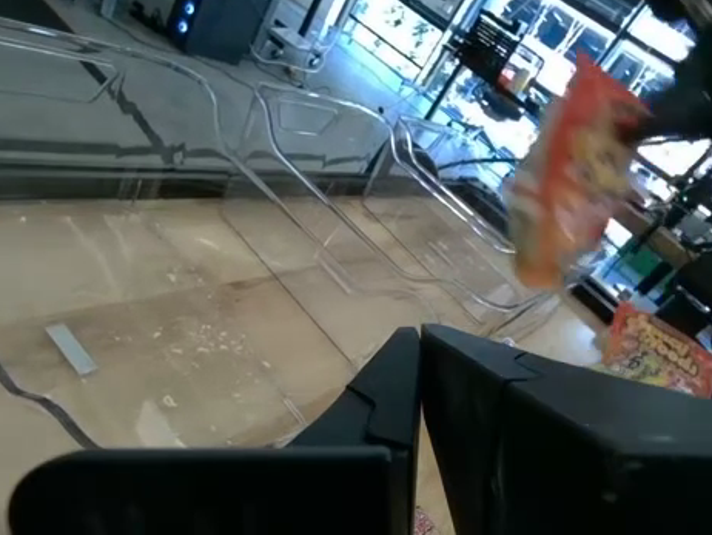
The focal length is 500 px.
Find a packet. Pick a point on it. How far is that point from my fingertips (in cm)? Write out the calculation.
Where the fingertips would meet: at (417, 349), depth ≈ 11.0 cm
Packet: at (570, 185), depth ≈ 27.6 cm
Ahead = object depth - fingertip depth = 27.6 - 11.0 = 16.6 cm
Right of the fingertips ≈ 10.1 cm
Down from the fingertips ≈ -6.1 cm
Straight-line distance = sqrt(ahead^2 + right^2 + down^2) = sqrt(16.6^2 + 10.1^2 + (-6.1)^2) = 20.4 cm
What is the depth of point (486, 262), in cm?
62.2
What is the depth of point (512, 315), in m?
0.544
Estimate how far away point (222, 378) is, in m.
0.279
